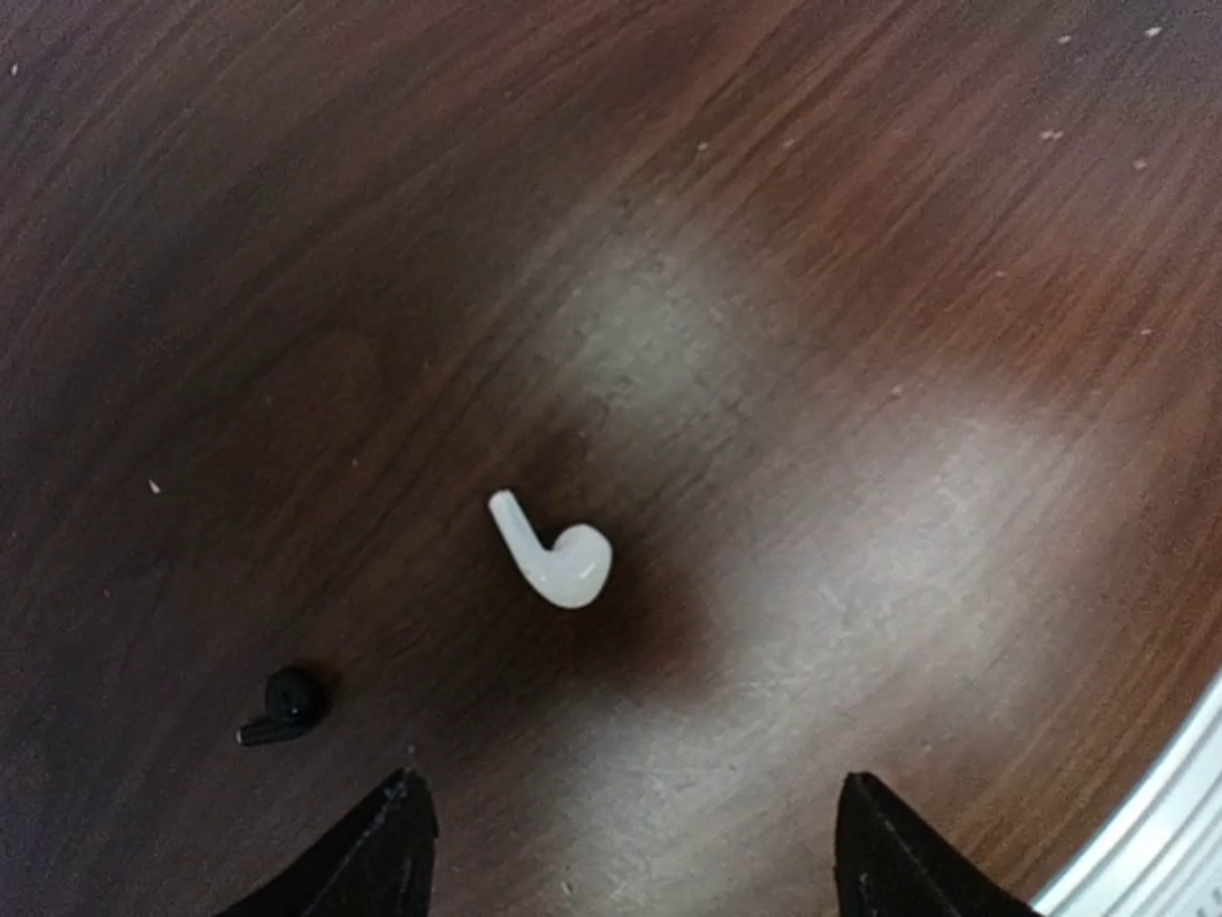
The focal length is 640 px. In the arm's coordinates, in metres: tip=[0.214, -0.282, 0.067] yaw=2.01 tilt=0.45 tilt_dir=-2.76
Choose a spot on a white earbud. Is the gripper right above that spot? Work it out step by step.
White earbud: at (566, 574)
Spot straight below the gripper: (628, 704)
Error right in the picture ~ -0.014 m
Error up in the picture ~ 0.033 m
Picture right, in the arm's axes = (cos(yaw), sin(yaw)) = (cos(2.01), sin(2.01)) = (-0.425, 0.905)
Picture up, in the arm's axes = (-sin(yaw), cos(yaw)) = (-0.905, -0.425)
Move = error right * picture right + error up * picture up = -0.014 * (-0.425, 0.905) + 0.033 * (-0.905, -0.425) = (-0.024, -0.027) m
New position = tip + move = (0.214, -0.282) + (-0.024, -0.027) = (0.190, -0.309) m
Distance to move = sqrt((-0.024)**2 + (-0.027)**2) = 0.036 m
Lined up (within 0.02 m)? 0.036 >= 0.02, so no
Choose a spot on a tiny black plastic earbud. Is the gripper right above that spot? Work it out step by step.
Tiny black plastic earbud: at (294, 696)
Spot straight below the gripper: (628, 704)
Error right in the picture ~ -0.084 m
Error up in the picture ~ 0.000 m
Picture right, in the arm's axes = (cos(yaw), sin(yaw)) = (cos(2.01), sin(2.01)) = (-0.425, 0.905)
Picture up, in the arm's axes = (-sin(yaw), cos(yaw)) = (-0.905, -0.425)
Move = error right * picture right + error up * picture up = -0.084 * (-0.425, 0.905) + 0.000 * (-0.905, -0.425) = (0.036, -0.076) m
New position = tip + move = (0.214, -0.282) + (0.036, -0.076) = (0.250, -0.358) m
Distance to move = sqrt(0.036**2 + (-0.076)**2) = 0.084 m
Lined up (within 0.02 m)? 0.084 >= 0.02, so no
